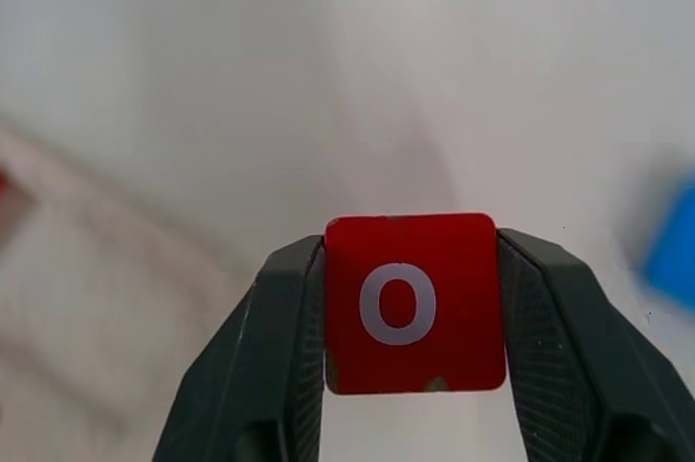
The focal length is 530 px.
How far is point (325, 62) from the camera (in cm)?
15.6
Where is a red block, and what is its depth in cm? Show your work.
Pixel: (413, 294)
Edge pixels: (411, 217), (416, 391)
Size in the image = sqrt((416 - 411)^2 + (391 - 217)^2) = 174 px
True size: about 3.1 cm
Depth = focal length * true size / size in the image = 530 * 3.1 / 174 = 9.4 cm
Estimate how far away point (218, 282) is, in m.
0.14
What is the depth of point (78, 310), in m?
0.14
